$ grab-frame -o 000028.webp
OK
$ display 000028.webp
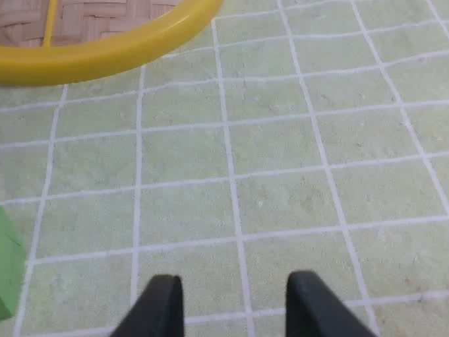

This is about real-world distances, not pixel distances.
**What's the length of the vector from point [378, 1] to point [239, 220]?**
About 21.7 cm.

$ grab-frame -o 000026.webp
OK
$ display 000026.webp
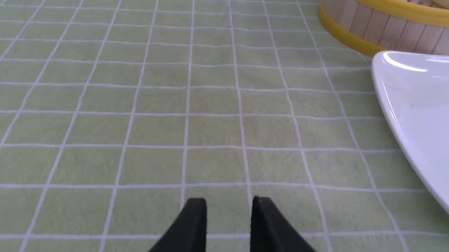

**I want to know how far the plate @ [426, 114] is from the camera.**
About 34.5 cm from the camera.

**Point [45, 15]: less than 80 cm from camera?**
Yes

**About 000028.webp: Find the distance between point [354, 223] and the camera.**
I'd say 27.7 cm.

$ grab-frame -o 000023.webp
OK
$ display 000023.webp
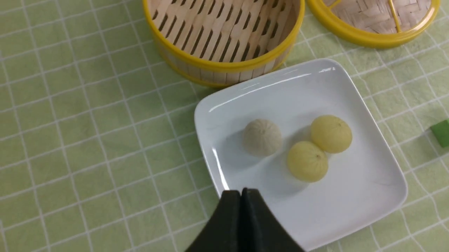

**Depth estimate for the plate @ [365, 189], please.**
44.1 cm from the camera.

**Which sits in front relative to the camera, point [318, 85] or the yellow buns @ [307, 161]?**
It looks like the yellow buns @ [307, 161] is nearer.

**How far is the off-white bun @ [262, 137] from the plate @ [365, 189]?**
That's roughly 16.6 cm.

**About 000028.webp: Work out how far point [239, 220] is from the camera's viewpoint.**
It's roughly 28.3 cm from the lens.

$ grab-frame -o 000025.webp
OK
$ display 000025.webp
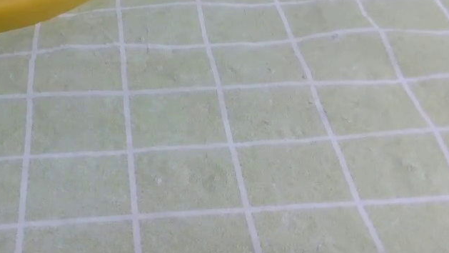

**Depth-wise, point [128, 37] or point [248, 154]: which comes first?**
Point [248, 154].

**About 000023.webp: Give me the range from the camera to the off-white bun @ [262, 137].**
It's about 40.9 cm away.

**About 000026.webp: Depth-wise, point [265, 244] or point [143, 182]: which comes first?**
Point [265, 244] is closer.

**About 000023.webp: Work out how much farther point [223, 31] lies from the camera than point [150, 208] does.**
It's 6.3 cm farther away.

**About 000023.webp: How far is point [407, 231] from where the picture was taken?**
Close to 43.0 cm.

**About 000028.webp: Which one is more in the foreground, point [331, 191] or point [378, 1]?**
Point [331, 191] sits closer.

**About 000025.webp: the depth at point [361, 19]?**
39.3 cm or so.

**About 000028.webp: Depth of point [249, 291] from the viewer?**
Roughly 25.5 cm from the viewpoint.

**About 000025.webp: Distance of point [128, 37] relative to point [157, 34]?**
It's about 1.7 cm.

